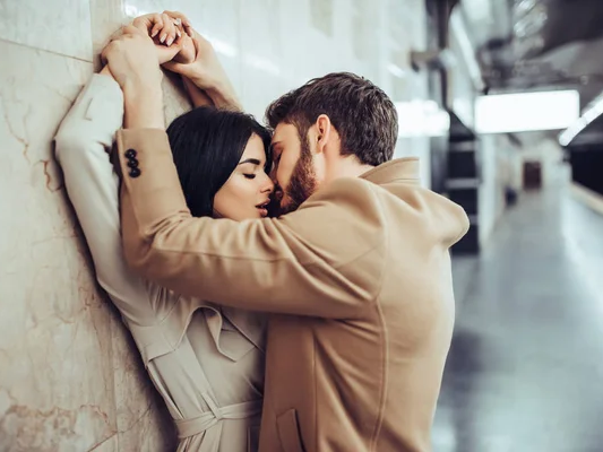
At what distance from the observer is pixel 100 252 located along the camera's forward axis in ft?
3.99

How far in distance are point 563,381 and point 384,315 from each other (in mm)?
3378

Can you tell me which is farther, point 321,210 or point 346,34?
point 346,34

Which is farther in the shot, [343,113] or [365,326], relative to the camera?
[343,113]

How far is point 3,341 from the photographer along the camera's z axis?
40.3 inches

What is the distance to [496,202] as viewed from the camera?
16746mm

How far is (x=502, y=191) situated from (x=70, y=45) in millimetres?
21452

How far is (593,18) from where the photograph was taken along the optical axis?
9.53 metres

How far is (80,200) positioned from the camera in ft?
3.86

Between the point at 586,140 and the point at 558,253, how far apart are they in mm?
25853

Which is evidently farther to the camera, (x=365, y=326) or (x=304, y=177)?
(x=304, y=177)

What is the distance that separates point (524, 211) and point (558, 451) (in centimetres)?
1863

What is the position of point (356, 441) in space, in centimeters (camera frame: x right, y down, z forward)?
(12, 45, 126)

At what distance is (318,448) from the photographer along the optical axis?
4.07 ft

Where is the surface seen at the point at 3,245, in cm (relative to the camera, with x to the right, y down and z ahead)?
(-50, 3, 103)

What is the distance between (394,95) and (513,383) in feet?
6.96

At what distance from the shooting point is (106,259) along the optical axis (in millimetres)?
1224

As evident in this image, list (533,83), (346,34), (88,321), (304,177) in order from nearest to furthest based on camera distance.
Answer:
(88,321), (304,177), (346,34), (533,83)

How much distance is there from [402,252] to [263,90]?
123 centimetres

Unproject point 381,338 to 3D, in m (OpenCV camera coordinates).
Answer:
(0.16, 0.23, 1.24)

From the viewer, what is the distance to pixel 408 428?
51.1 inches

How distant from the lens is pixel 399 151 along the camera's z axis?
13.8ft

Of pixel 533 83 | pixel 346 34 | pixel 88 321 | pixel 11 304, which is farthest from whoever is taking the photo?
pixel 533 83
